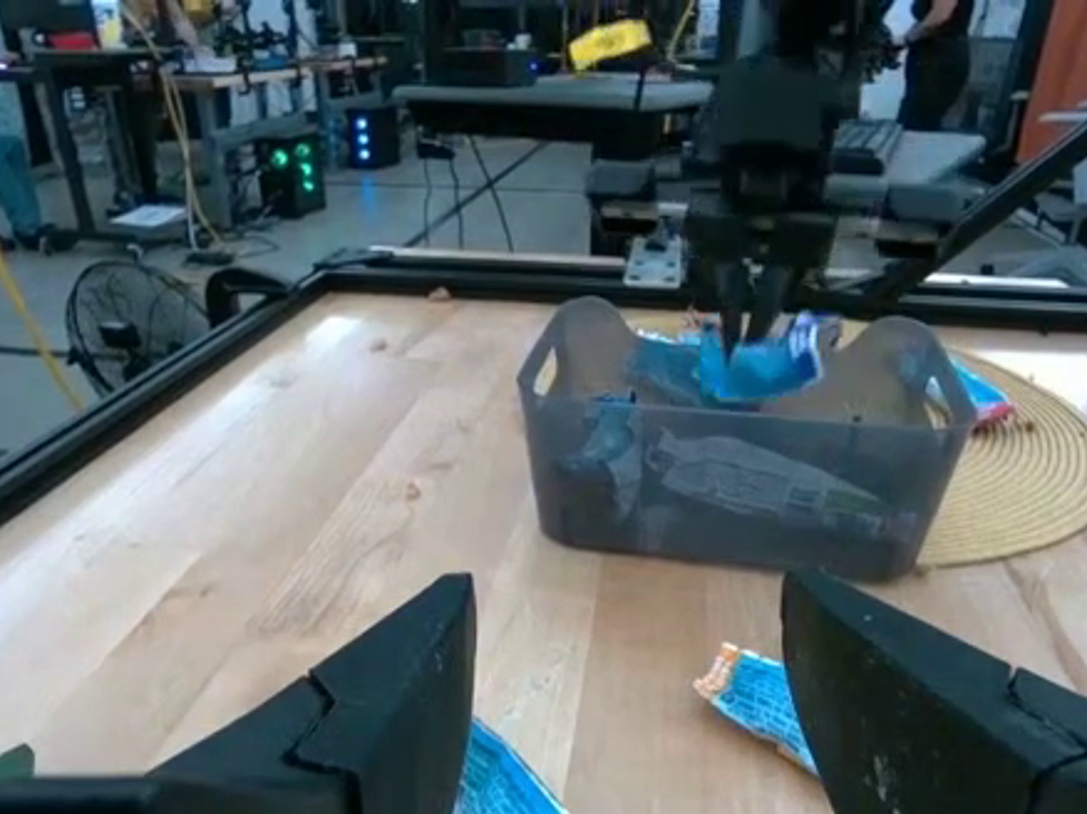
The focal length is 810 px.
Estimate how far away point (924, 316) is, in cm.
69.7
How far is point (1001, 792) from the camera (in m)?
0.062
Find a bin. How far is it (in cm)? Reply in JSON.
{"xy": [785, 485], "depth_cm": 34.7}
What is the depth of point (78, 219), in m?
3.989
